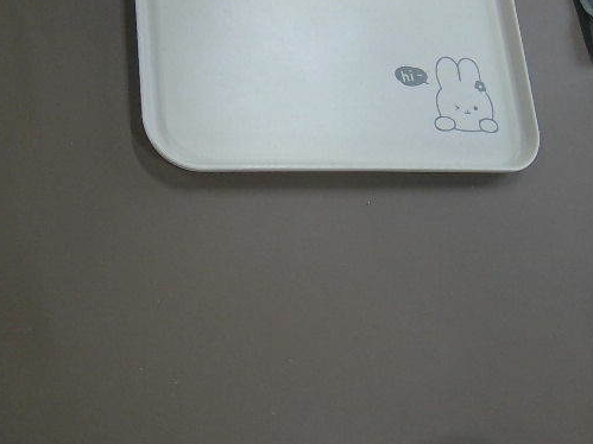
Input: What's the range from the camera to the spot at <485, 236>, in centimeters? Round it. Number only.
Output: 42
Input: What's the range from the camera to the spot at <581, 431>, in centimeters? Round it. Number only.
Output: 41
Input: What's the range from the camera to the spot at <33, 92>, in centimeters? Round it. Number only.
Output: 33
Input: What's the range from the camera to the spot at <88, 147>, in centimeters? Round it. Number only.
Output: 34
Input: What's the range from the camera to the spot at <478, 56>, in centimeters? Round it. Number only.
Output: 46
